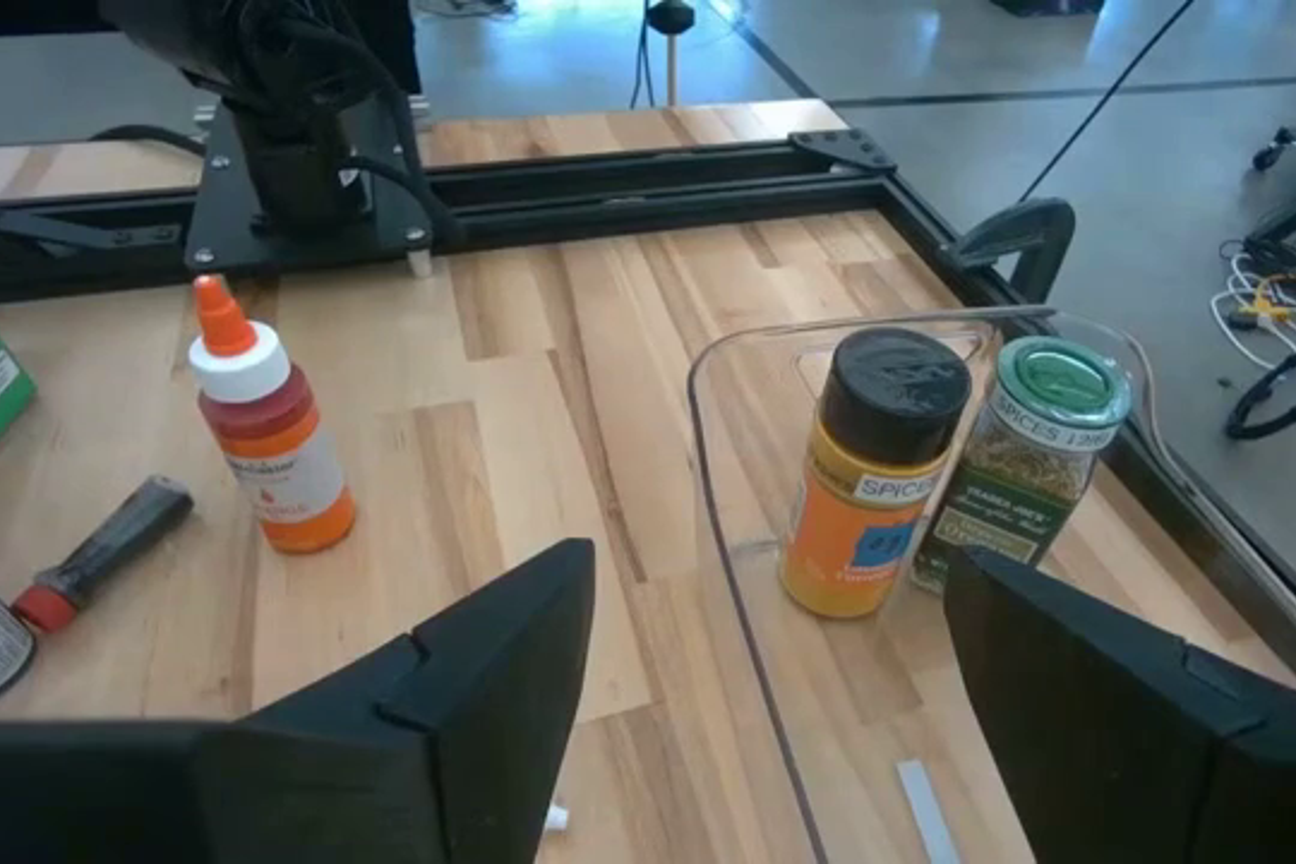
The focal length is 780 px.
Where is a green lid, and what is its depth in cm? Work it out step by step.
Pixel: (1064, 375)
Opposite edges: (1001, 350), (1127, 413)
Size in the image = sqrt((1127 - 1001)**2 + (413 - 350)**2) = 141 px
Physical size ~ 4.4 cm
Distance = focal length * physical size / size in the image = 780 * 4.4 / 141 = 24.3 cm
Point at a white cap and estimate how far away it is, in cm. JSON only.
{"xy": [243, 368], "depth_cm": 25.3}
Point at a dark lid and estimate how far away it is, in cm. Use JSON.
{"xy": [896, 392], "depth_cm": 23.6}
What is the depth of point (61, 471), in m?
0.333
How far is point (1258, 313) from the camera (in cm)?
200.2
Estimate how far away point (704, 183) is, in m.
0.542
